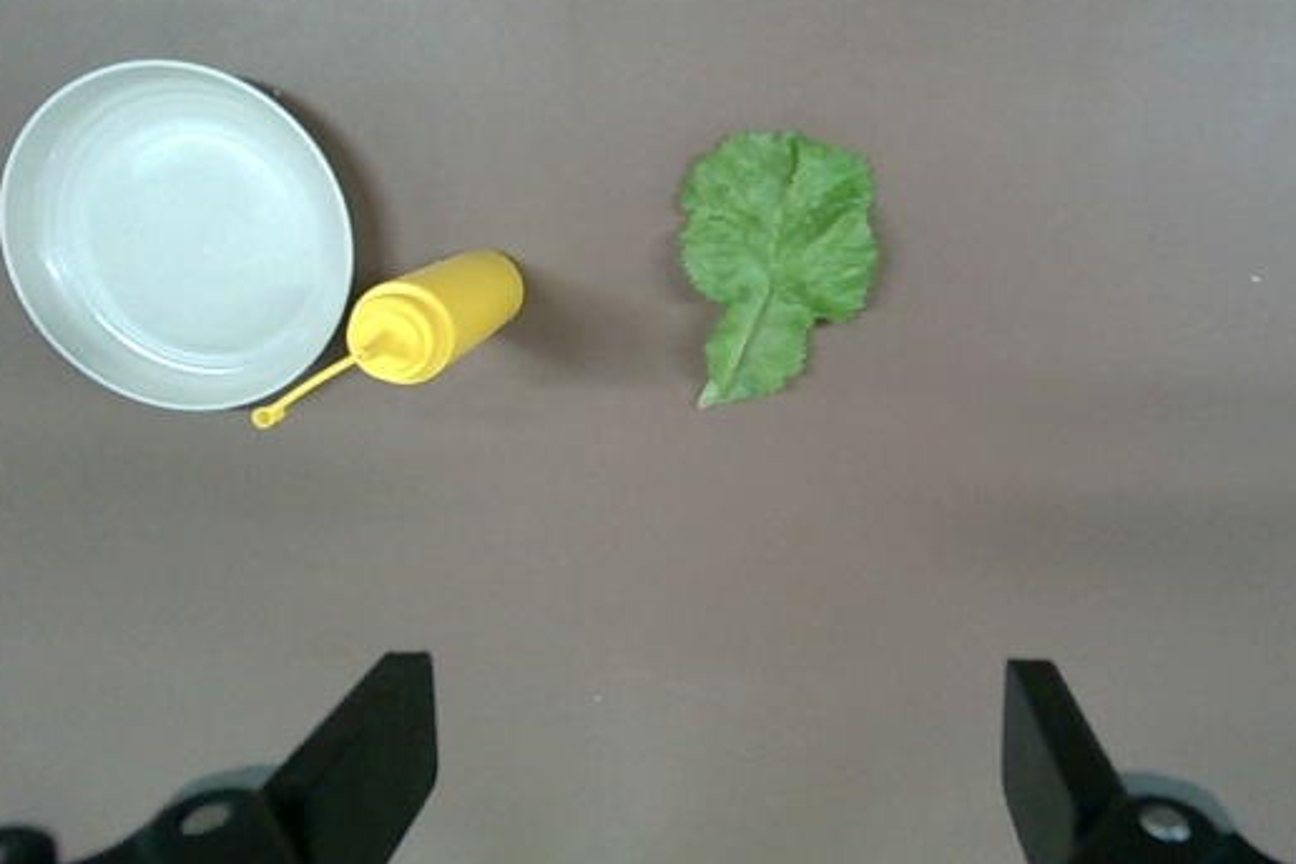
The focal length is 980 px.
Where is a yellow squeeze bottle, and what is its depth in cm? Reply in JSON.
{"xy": [430, 312], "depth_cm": 43.7}
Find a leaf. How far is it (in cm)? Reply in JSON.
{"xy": [777, 242], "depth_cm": 55.2}
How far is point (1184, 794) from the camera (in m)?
0.64
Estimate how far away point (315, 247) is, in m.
0.56
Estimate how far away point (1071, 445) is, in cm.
59.6
